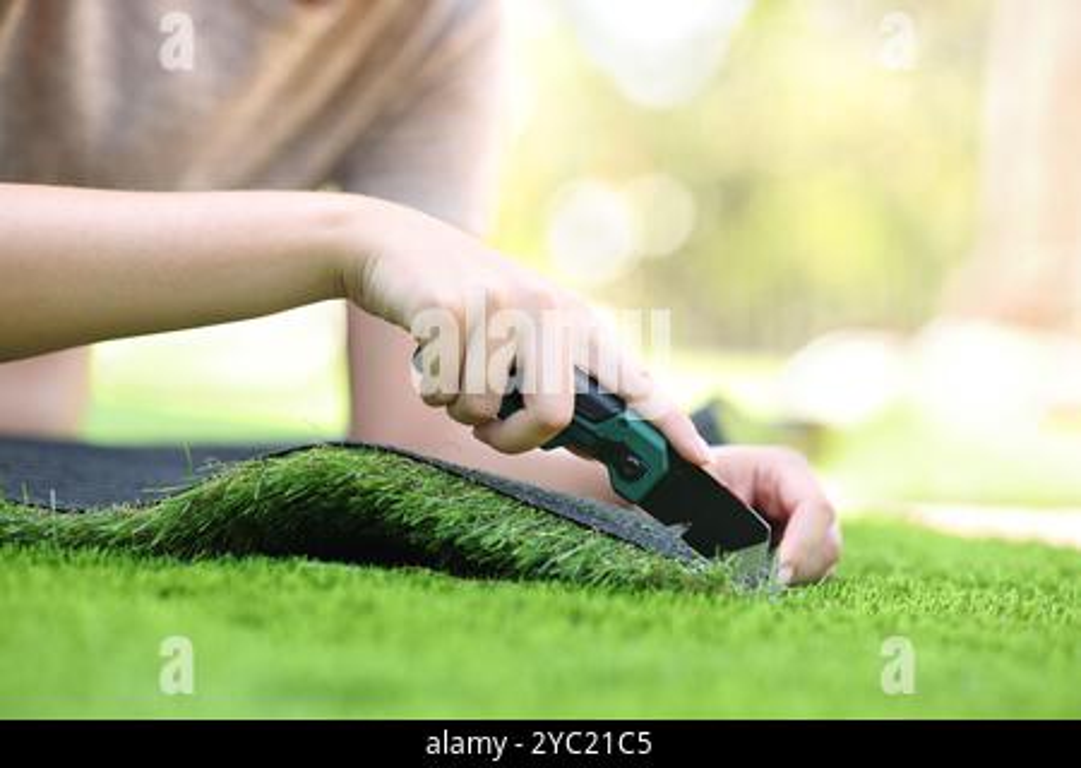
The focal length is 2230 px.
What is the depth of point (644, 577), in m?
0.890
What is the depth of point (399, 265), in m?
0.869
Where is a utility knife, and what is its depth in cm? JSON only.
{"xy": [661, 478], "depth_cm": 91.1}
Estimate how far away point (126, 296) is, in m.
0.892
